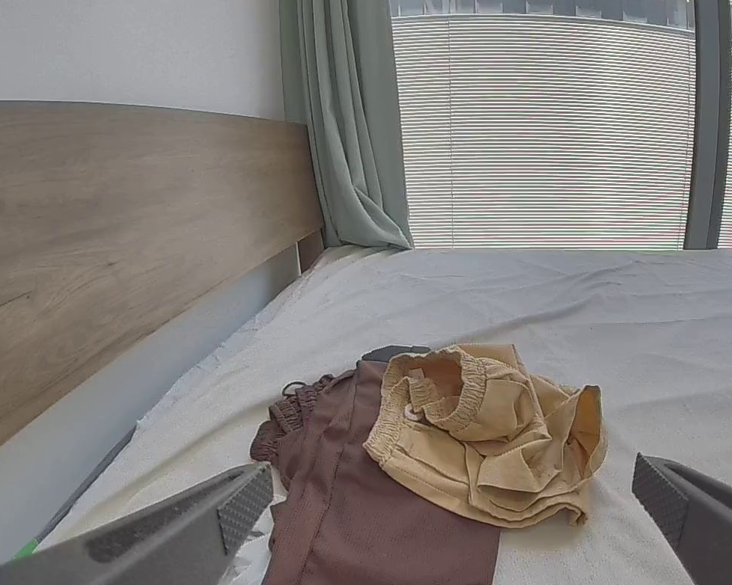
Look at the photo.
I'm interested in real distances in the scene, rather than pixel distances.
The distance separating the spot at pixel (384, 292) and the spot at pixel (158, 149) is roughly 631 mm.
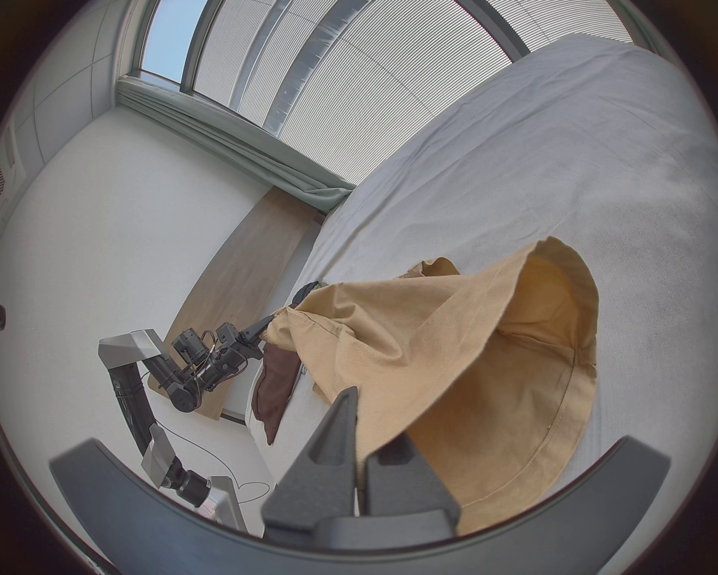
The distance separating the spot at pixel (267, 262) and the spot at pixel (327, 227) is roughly 422 mm.
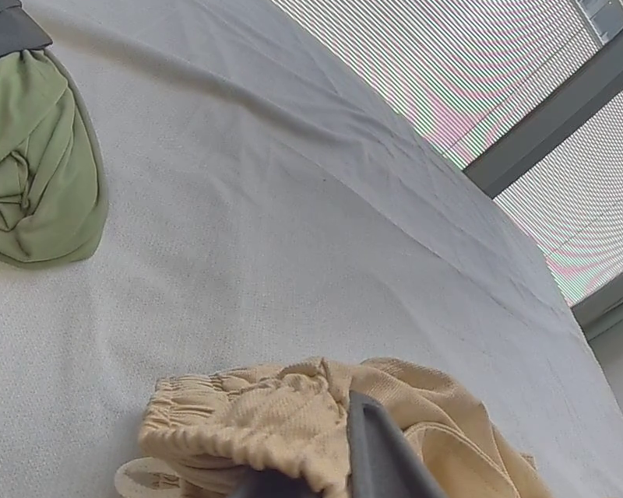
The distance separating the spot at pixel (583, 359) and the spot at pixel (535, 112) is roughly 869 mm.
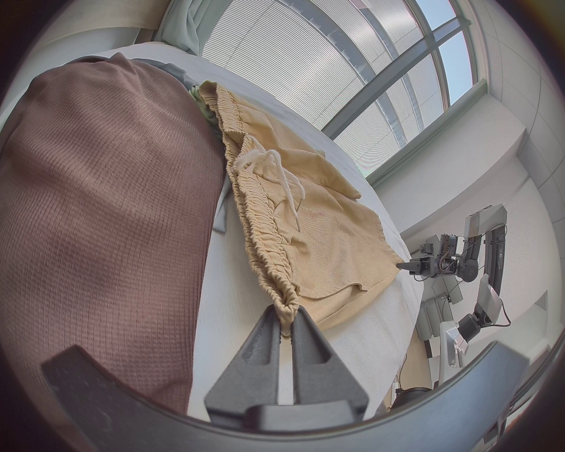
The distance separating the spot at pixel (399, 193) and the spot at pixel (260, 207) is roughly 2227 mm.
